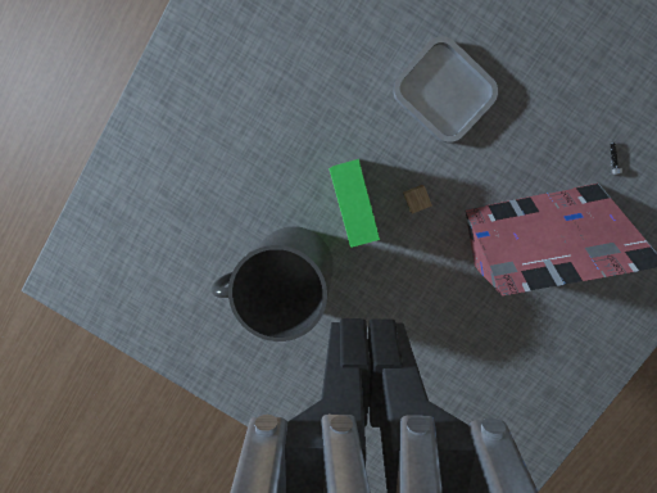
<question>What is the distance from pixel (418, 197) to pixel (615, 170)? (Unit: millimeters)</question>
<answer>194mm.</answer>
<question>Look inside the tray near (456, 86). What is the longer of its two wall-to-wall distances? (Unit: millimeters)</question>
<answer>75mm.</answer>
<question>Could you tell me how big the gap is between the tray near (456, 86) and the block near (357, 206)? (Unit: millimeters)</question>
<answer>67mm.</answer>
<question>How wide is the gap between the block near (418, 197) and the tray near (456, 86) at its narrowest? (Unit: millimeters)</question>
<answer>47mm.</answer>
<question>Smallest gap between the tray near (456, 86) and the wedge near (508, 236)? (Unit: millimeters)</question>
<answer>71mm.</answer>
